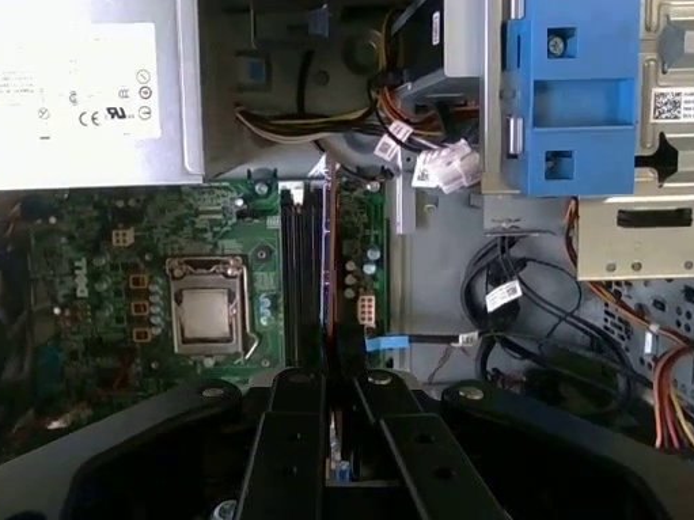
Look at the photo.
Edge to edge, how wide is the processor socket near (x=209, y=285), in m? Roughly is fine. 0.05 m
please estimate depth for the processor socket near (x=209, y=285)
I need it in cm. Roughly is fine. 35 cm
